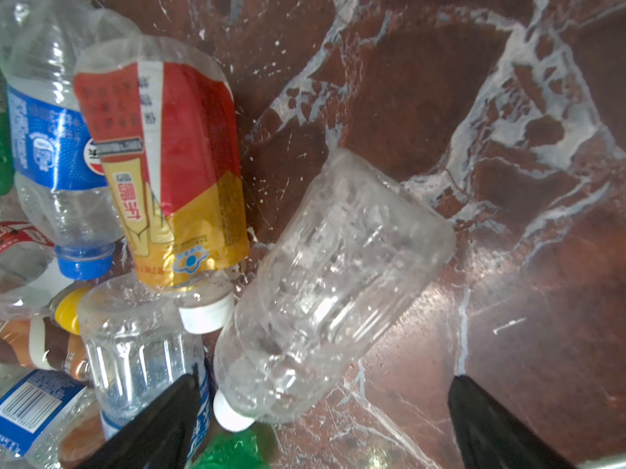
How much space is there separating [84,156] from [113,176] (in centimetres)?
5.0

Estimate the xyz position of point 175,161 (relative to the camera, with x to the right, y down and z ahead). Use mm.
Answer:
(-58, -29, 114)

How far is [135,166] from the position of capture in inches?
4.45

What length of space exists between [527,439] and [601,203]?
0.343ft

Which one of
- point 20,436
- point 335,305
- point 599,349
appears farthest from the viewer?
point 20,436

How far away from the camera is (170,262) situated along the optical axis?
0.125 m

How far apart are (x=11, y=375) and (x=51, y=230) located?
173 mm

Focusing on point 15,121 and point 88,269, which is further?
point 88,269

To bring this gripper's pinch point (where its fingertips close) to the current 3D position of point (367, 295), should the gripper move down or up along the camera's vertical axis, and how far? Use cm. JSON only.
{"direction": "up", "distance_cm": 3.0}

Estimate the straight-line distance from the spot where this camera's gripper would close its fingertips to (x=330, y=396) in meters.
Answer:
0.105

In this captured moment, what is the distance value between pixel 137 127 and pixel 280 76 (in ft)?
0.245

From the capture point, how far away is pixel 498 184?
0.396 ft

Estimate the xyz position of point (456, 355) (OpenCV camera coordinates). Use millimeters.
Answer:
(81, 64, 146)

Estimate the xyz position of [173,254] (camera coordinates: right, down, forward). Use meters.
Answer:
(-0.064, 0.009, 0.124)

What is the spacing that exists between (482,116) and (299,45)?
0.095 metres

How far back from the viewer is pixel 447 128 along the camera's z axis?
0.123 m

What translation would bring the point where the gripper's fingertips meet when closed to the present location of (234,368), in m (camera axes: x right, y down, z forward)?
(-0.038, 0.007, 0.030)

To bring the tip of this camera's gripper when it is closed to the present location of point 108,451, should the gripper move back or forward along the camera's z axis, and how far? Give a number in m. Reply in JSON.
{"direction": "back", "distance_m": 0.031}

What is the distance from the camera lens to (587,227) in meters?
0.113

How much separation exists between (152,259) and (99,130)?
0.178ft

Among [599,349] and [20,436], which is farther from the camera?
[20,436]

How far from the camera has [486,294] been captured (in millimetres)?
133

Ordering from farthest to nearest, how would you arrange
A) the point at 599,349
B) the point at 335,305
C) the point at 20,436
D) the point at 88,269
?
the point at 20,436 → the point at 88,269 → the point at 599,349 → the point at 335,305

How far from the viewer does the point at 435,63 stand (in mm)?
118

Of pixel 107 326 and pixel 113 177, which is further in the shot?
pixel 107 326

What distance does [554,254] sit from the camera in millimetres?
120

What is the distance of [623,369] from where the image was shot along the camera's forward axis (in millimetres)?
121
